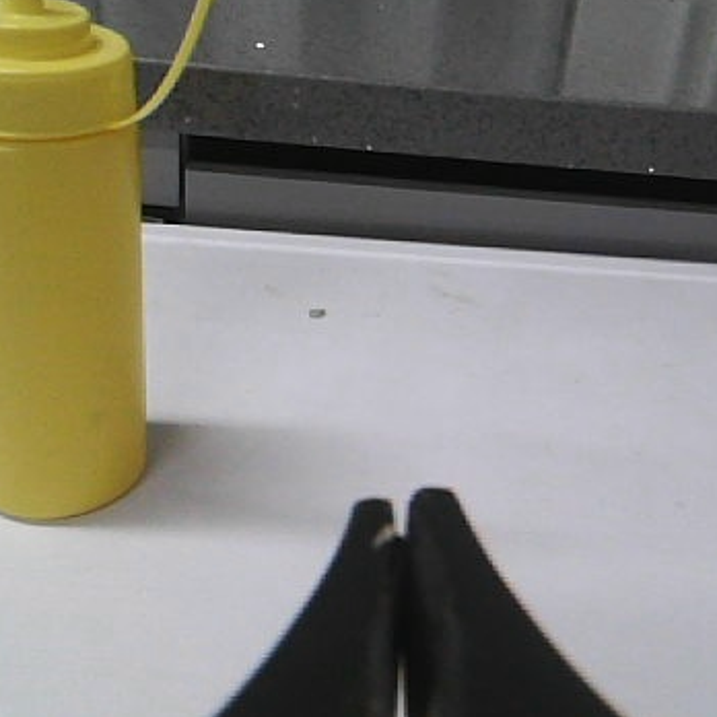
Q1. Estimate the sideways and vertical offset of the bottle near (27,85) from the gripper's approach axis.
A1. It's 110 mm left and 25 mm up.

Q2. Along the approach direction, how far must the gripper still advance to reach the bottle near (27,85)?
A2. 190 mm or so.

